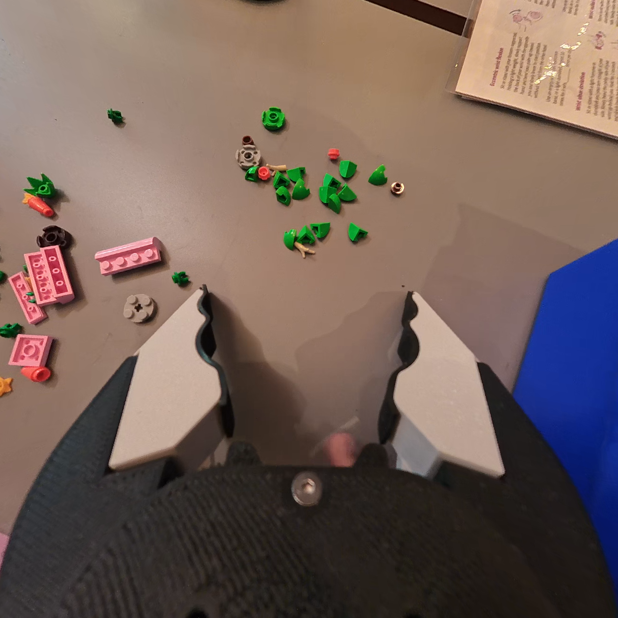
I want to know how far the grey table at pixel column 334, row 67 is from the camera. [inches] Digits only.
Answer:
7.5
The printed sheet at pixel column 542, row 57 closer than 18 inches to the lens? True or false?
Answer:
True.
Estimate the true distance between the grey round plate at pixel column 139, row 308 and the grey table at pixel column 334, row 67. [inches] Digits only.
Answer:
8.5
Which is further into the scene, the blue panel at pixel column 575, row 367 or the point at column 85, row 45?
Answer:
point at column 85, row 45
Does the grey round plate at pixel column 139, row 308 appear closer to the camera than the point at column 264, row 475 in this picture? True or false?
Answer:
False.
Let me know the depth of the long pink brick at pixel column 128, row 255. [inches] Digits only.
Answer:
5.8
How much is the distance from the long pink brick at pixel column 128, row 255 to the blue panel at pixel column 575, row 367 (inches)? Digits only.
Answer:
8.8
